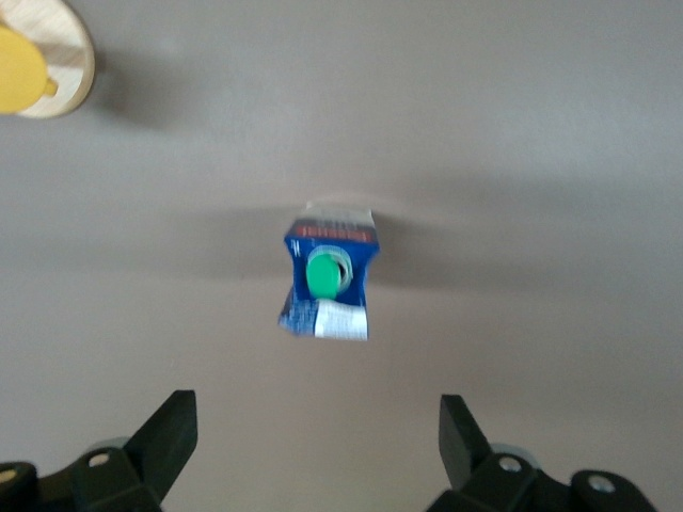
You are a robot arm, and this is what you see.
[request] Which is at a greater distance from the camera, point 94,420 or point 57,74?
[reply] Seen from the camera, of point 94,420 and point 57,74 the further one is point 94,420.
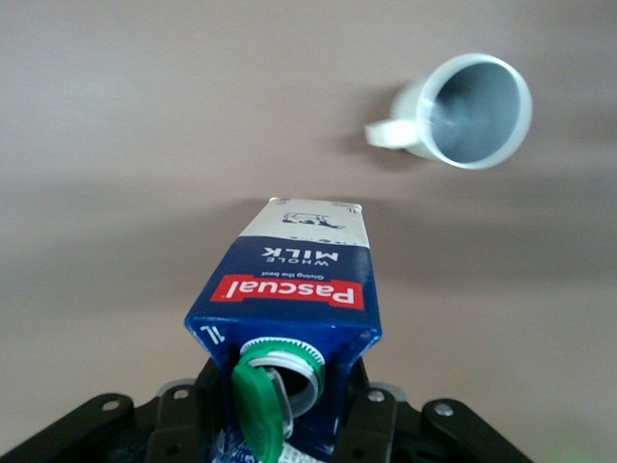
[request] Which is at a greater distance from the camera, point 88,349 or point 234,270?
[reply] Seen from the camera, of point 88,349 and point 234,270 the further one is point 88,349.
